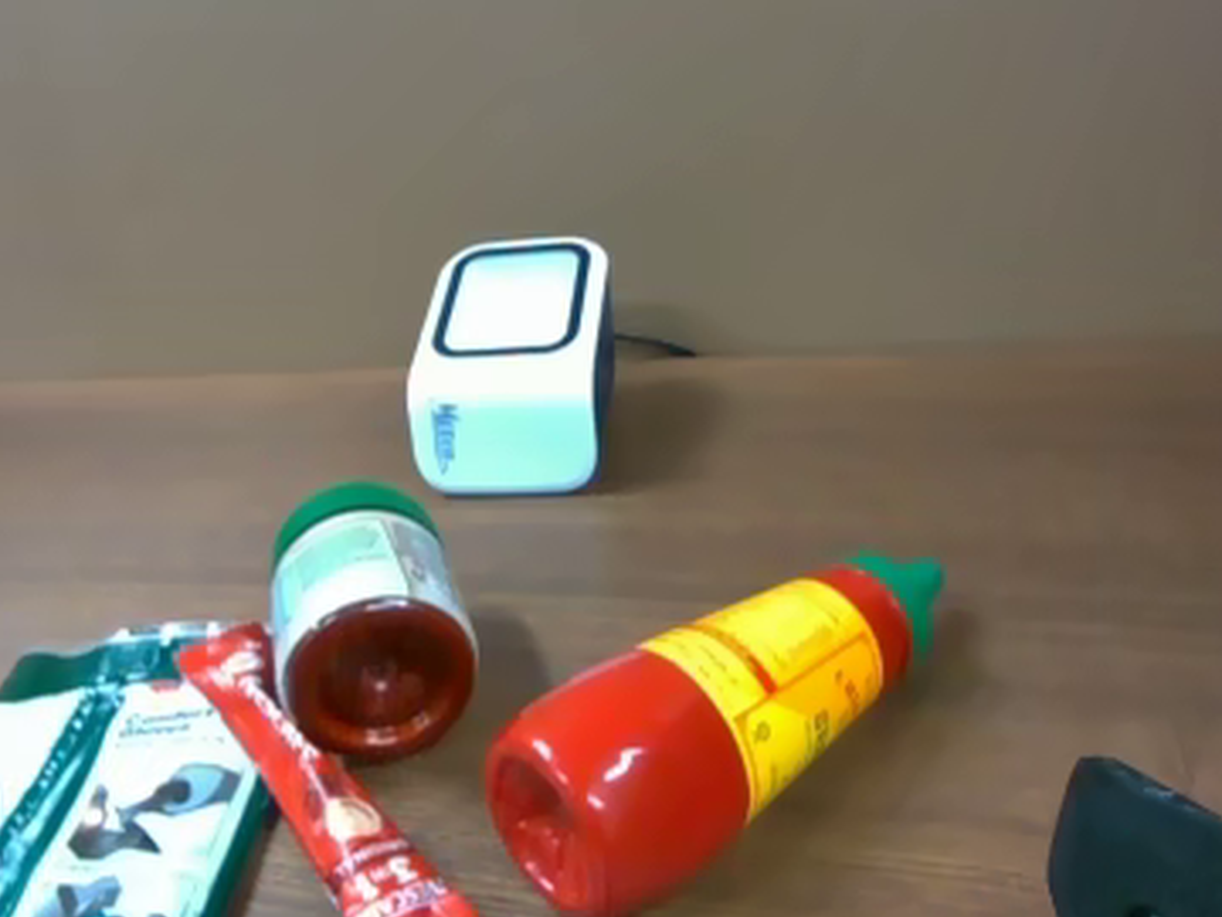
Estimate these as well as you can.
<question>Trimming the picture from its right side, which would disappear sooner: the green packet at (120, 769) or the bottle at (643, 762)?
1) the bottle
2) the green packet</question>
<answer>1) the bottle</answer>
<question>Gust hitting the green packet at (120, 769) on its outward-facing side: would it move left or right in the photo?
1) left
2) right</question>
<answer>2) right</answer>
